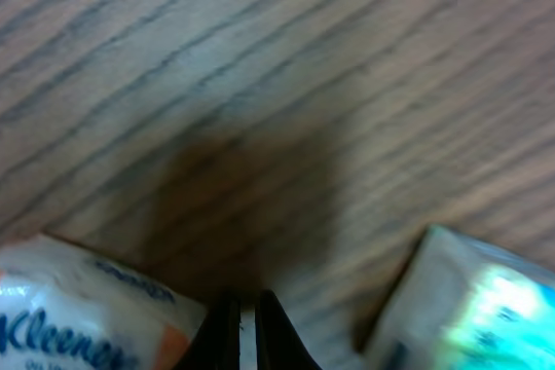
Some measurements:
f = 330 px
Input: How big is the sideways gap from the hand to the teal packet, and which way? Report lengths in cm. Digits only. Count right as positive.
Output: +5.5
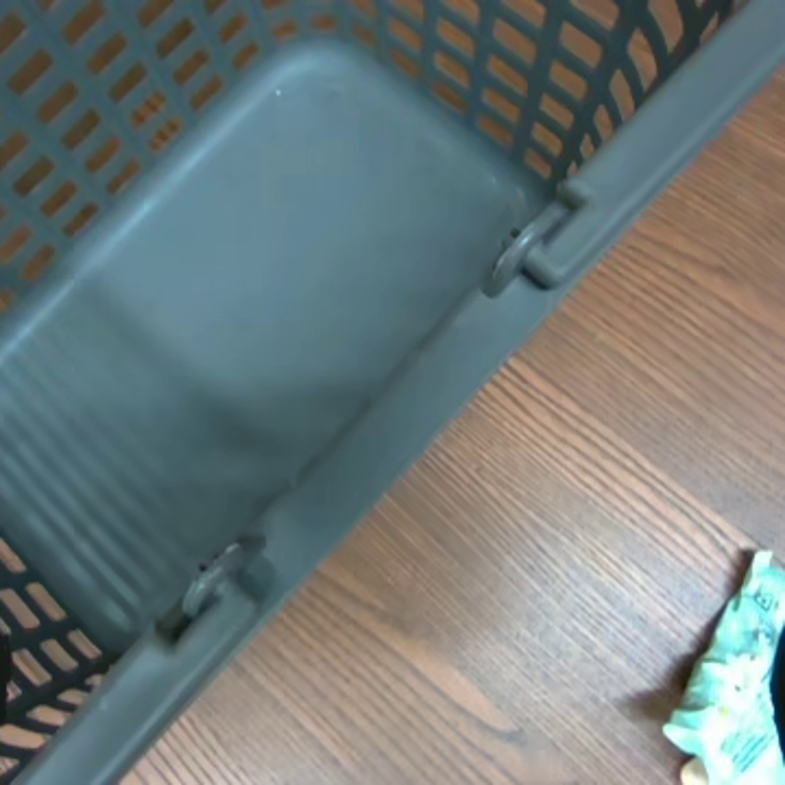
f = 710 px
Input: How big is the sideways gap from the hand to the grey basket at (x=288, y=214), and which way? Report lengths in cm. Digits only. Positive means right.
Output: -4.4
